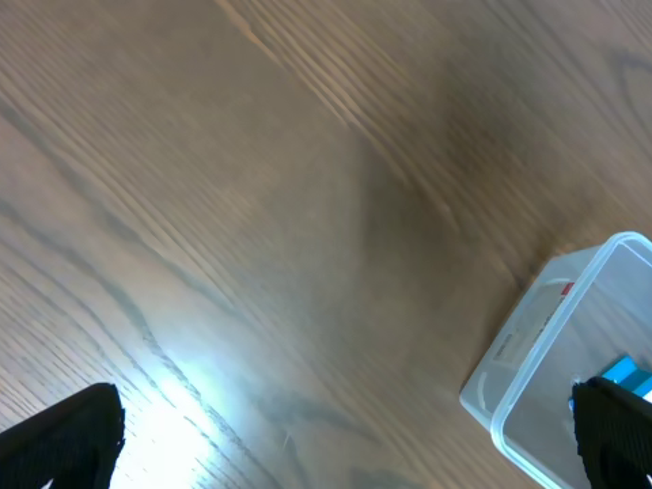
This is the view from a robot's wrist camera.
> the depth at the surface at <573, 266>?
about 13.0 inches
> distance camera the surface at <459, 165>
about 15.8 inches
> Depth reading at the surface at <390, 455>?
about 14.4 inches
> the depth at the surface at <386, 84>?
about 15.9 inches
